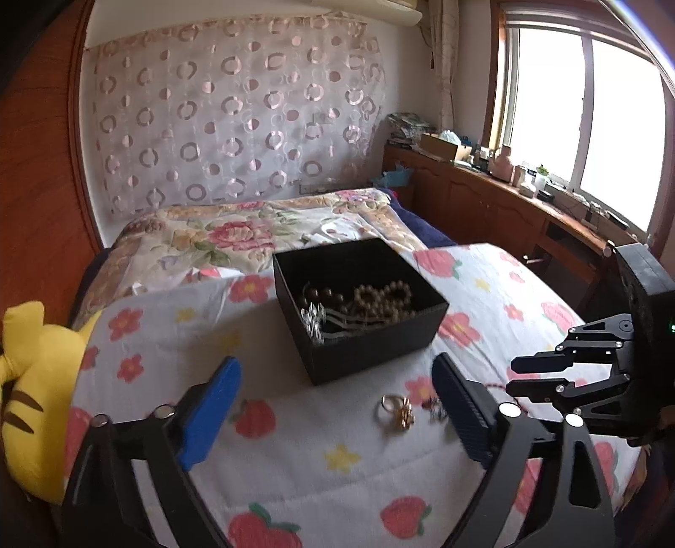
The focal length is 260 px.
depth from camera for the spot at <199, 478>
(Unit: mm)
~128mm
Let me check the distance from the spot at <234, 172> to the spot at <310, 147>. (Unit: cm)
~61.4cm
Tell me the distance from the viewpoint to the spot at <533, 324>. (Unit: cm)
~27.5cm
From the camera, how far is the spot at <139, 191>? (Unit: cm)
~142.7cm
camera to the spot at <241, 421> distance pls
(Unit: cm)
~17.2cm
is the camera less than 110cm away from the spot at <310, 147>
No
